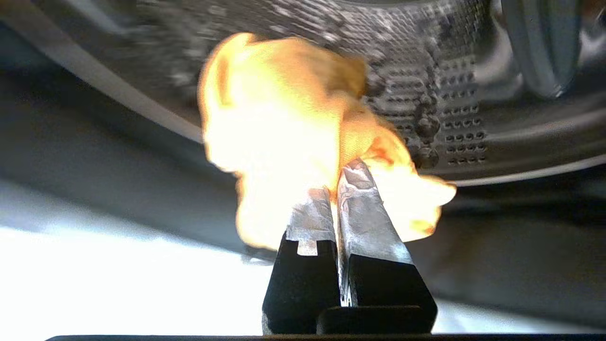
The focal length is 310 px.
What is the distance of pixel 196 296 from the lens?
605mm

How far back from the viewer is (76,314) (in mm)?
590

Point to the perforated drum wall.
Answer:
(440, 94)

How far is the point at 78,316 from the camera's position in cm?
58.9

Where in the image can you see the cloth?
(279, 122)

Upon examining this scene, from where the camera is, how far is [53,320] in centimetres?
58.5

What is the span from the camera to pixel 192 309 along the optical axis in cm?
60.0

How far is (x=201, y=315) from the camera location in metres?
0.60

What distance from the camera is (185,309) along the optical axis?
599 millimetres
